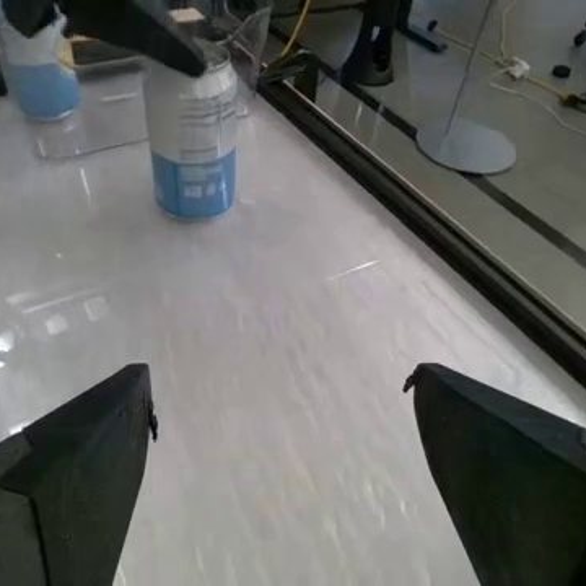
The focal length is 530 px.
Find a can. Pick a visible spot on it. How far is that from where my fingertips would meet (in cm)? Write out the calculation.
Where the fingertips would meet: pixel (289, 388), depth ≈ 10.9 cm
Can: pixel (191, 104), depth ≈ 35.2 cm
Forward = object depth - fingertip depth = 35.2 - 10.9 = 24.3 cm
Right of the fingertips ≈ -4.1 cm
Down from the fingertips ≈ -14.7 cm
Total distance = sqrt(forward^2 + right^2 + down^2) = sqrt(24.3^2 + (-4.1)^2 + (-14.7)^2) = 28.7 cm
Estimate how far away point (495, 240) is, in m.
1.85
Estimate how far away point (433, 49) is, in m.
3.06
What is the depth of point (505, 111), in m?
2.56
